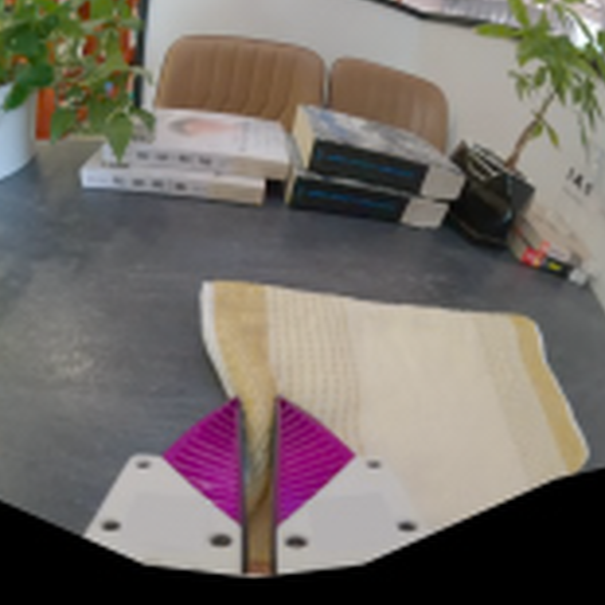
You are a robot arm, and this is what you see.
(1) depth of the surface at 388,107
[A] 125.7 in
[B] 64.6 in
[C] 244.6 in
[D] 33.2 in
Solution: D
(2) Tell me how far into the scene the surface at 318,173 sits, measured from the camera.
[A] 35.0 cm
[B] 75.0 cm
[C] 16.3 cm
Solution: A
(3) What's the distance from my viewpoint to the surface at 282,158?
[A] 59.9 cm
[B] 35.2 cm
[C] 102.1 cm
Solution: B
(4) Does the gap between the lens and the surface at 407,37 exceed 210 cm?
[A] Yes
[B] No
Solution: B
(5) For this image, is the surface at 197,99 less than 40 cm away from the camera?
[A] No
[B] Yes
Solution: A
